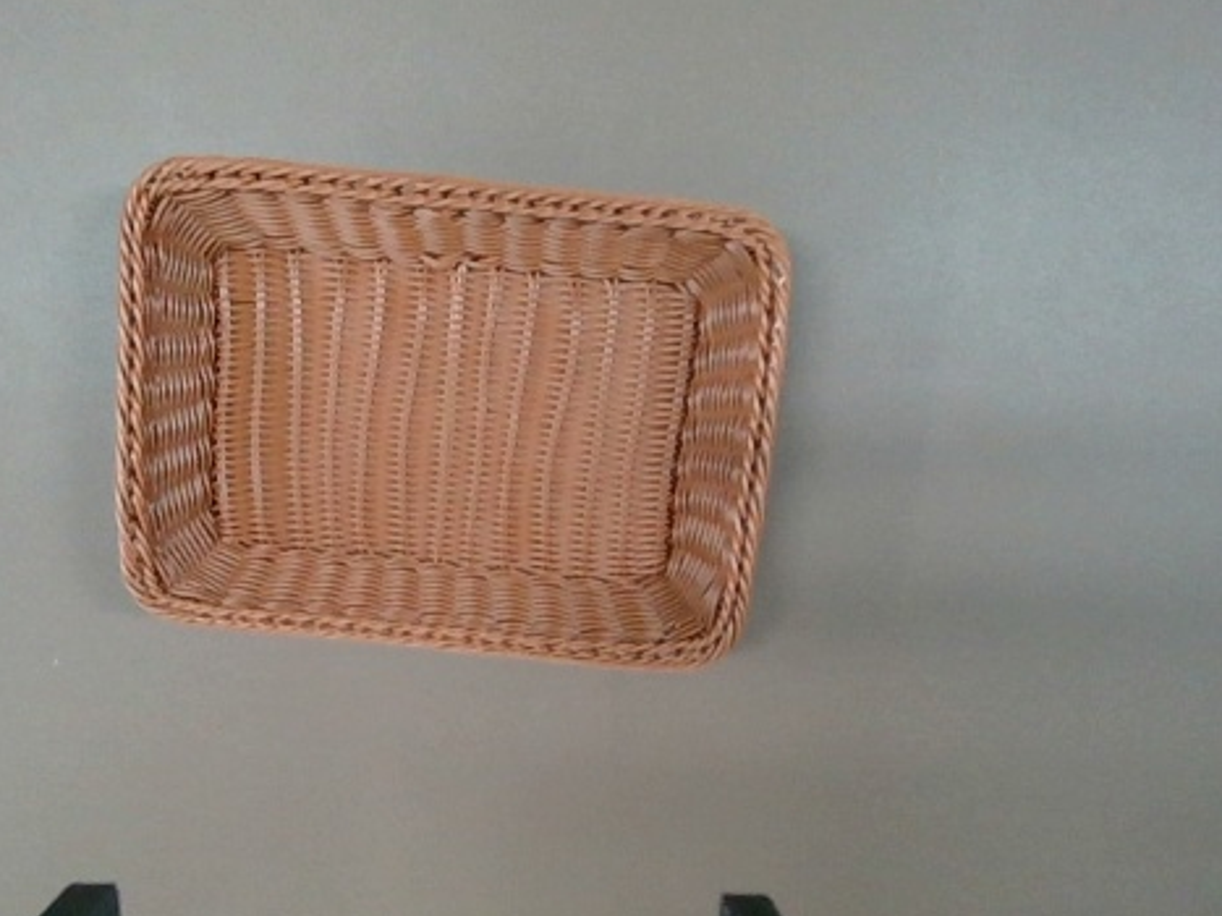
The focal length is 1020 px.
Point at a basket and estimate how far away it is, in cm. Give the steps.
Location: (438, 412)
Edges: (118, 380), (769, 445)
Apparent span = sqrt((769 - 118)**2 + (445 - 380)**2) = 654 px
True span ~ 34.3 cm
Depth = focal length * true span / apparent span = 1020 * 34.3 / 654 = 53.5 cm
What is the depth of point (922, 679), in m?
0.623
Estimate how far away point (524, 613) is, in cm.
57.8
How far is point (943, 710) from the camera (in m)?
0.627
